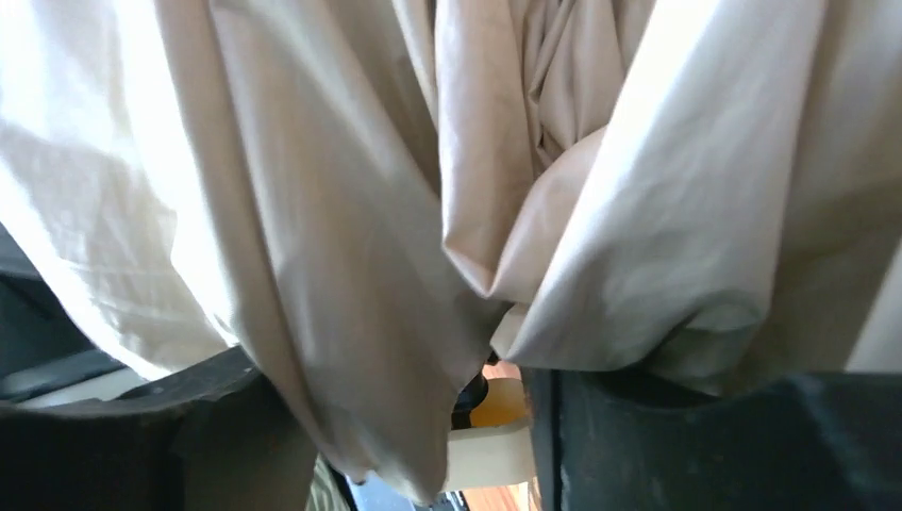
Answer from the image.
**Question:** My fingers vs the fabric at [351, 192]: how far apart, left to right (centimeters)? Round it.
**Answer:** left by 1 centimeter

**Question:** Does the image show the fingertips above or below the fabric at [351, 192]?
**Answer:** below

